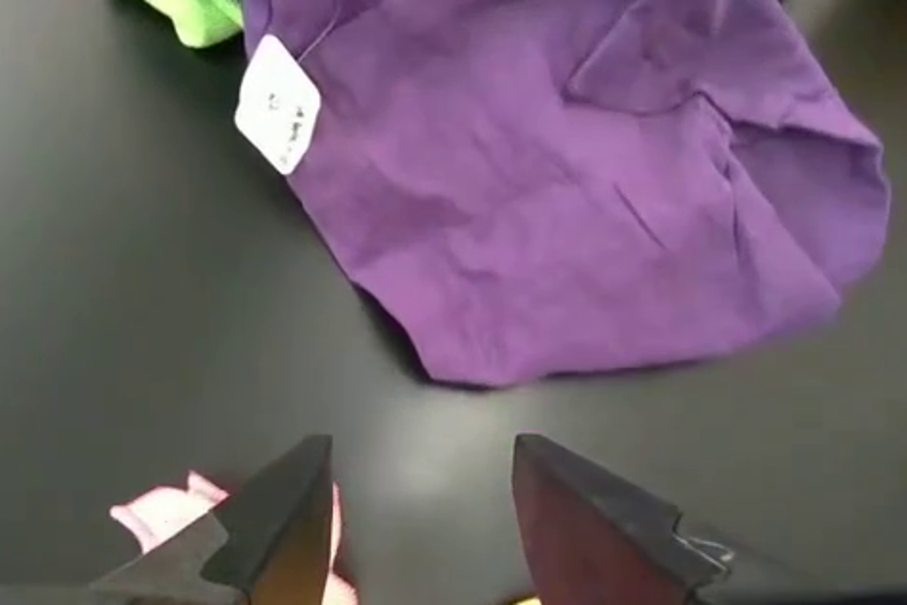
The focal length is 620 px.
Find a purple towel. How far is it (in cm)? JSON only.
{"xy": [592, 173], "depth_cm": 23.6}
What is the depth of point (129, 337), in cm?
27.6
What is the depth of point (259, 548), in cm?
6.5
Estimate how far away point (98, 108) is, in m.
0.295
